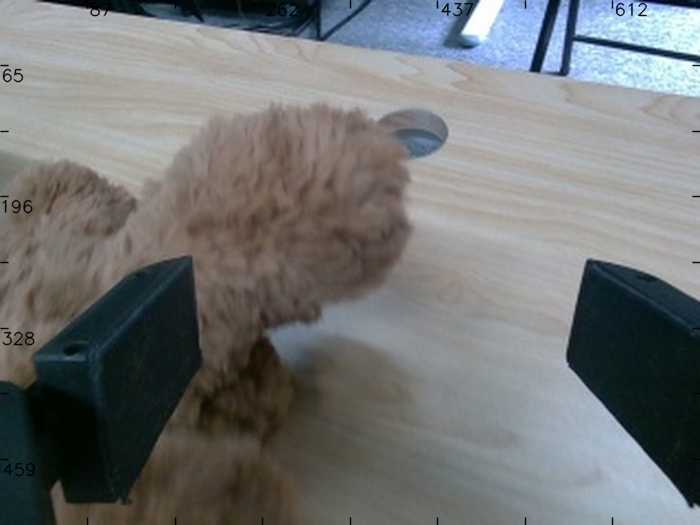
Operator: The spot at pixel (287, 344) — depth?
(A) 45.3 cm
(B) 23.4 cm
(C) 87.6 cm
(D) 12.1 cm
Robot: B
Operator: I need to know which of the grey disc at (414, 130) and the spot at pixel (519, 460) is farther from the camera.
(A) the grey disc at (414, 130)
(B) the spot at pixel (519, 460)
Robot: A
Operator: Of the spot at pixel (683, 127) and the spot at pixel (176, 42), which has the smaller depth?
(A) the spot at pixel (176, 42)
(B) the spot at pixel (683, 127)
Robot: B
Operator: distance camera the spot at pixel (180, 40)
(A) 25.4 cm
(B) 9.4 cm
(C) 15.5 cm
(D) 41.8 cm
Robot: D
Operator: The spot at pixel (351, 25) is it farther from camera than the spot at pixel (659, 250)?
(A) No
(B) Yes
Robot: B
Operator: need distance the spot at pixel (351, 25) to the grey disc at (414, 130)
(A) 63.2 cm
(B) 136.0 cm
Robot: B
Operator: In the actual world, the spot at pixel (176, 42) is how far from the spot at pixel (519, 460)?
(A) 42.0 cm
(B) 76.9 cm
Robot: A
